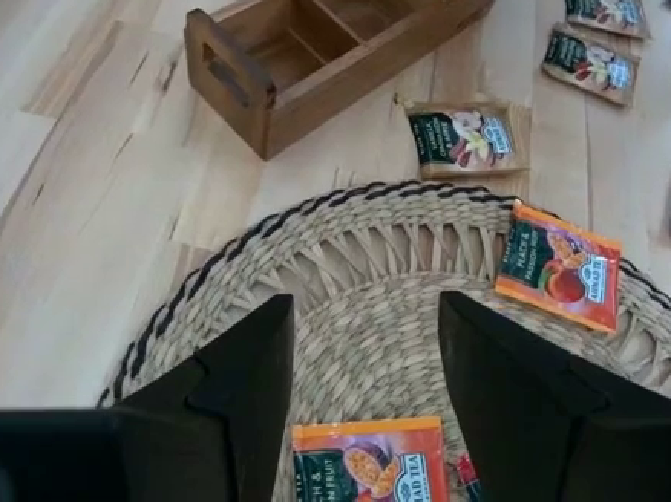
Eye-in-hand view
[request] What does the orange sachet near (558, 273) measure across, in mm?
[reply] 72 mm
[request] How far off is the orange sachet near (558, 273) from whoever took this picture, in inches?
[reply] 11.7 in
